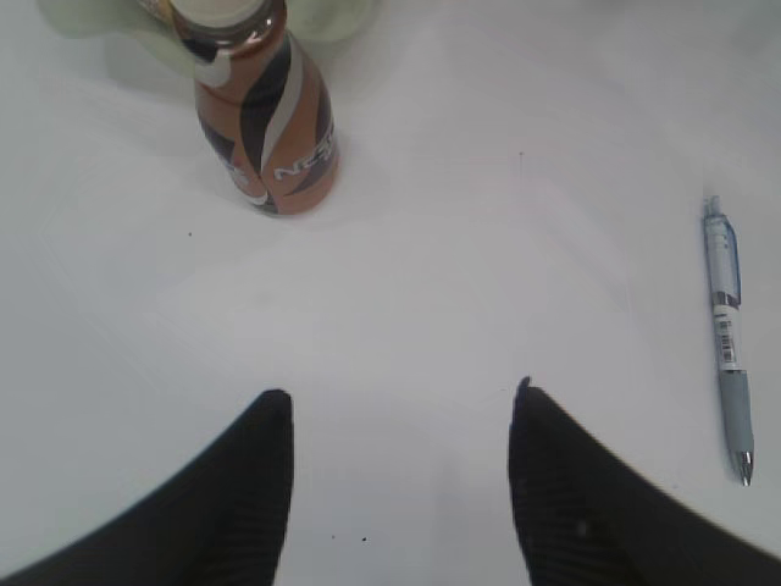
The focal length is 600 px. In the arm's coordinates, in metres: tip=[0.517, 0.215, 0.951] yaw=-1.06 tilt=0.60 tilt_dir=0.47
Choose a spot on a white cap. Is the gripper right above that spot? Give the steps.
White cap: pixel (210, 18)
Spot straight below the gripper: (385, 419)
Error right in the picture: about -0.058 m
Error up in the picture: about 0.120 m
Picture right, in the arm's axes = (cos(yaw), sin(yaw)) = (cos(-1.06), sin(-1.06)) = (0.489, -0.872)
Picture up, in the arm's axes = (-sin(yaw), cos(yaw)) = (0.872, 0.489)
Move = error right * picture right + error up * picture up = -0.058 * (0.489, -0.872) + 0.120 * (0.872, 0.489) = (0.076, 0.109) m
Goal = tip + move = (0.517, 0.215) + (0.076, 0.109) = (0.593, 0.324) m
Distance to move = sqrt(0.076^2 + 0.109^2) = 0.133 m
Lined up (within 0.02 m)? 0.133 >= 0.02, so no
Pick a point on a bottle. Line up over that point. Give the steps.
Bottle: pixel (261, 94)
Spot straight below the gripper: (385, 419)
Error right in the picture: about -0.049 m
Error up in the picture: about 0.117 m
Picture right, in the arm's axes = (cos(yaw), sin(yaw)) = (cos(-1.06), sin(-1.06)) = (0.489, -0.872)
Picture up, in the arm's axes = (-sin(yaw), cos(yaw)) = (0.872, 0.489)
Move = error right * picture right + error up * picture up = -0.049 * (0.489, -0.872) + 0.117 * (0.872, 0.489) = (0.078, 0.100) m
Goal = tip + move = (0.517, 0.215) + (0.078, 0.100) = (0.595, 0.315) m
Distance to move = sqrt(0.078^2 + 0.100^2) = 0.127 m
Lined up before moving (within 0.02 m)? 0.127 >= 0.02, so no
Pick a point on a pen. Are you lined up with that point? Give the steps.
Pen: pixel (720, 235)
Spot straight below the gripper: (385, 419)
Error right in the picture: about 0.179 m
Error up in the picture: about 0.100 m
Picture right, in the arm's axes = (cos(yaw), sin(yaw)) = (cos(-1.06), sin(-1.06)) = (0.489, -0.872)
Picture up, in the arm's axes = (-sin(yaw), cos(yaw)) = (0.872, 0.489)
Move = error right * picture right + error up * picture up = 0.179 * (0.489, -0.872) + 0.100 * (0.872, 0.489) = (0.175, -0.107) m
Goal = tip + move = (0.517, 0.215) + (0.175, -0.107) = (0.692, 0.108) m
Distance to move = sqrt(0.175^2 + (-0.107)^2) = 0.205 m
Lined up (within 0.02 m)? 0.205 >= 0.02, so no
